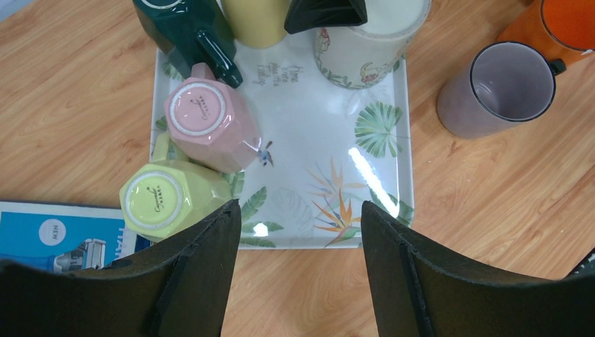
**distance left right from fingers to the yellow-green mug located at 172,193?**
left 107 mm

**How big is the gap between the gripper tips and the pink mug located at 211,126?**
145 mm

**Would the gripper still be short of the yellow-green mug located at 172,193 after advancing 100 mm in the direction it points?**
no

